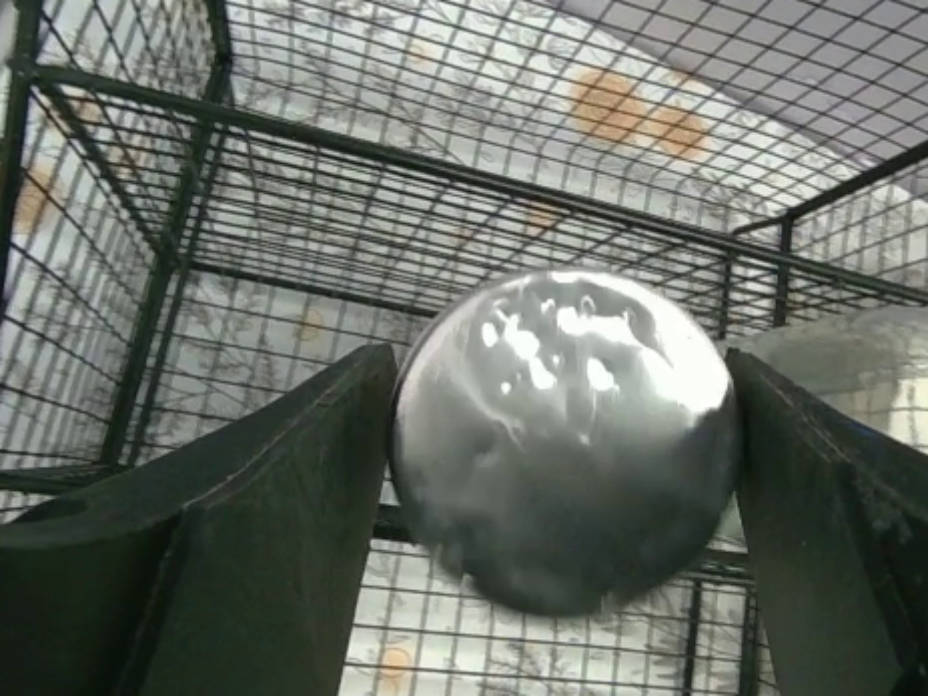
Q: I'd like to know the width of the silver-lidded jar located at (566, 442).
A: ~5.6cm
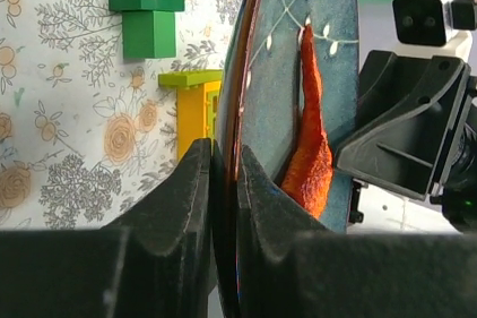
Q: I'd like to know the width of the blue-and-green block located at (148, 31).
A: ~4.4cm
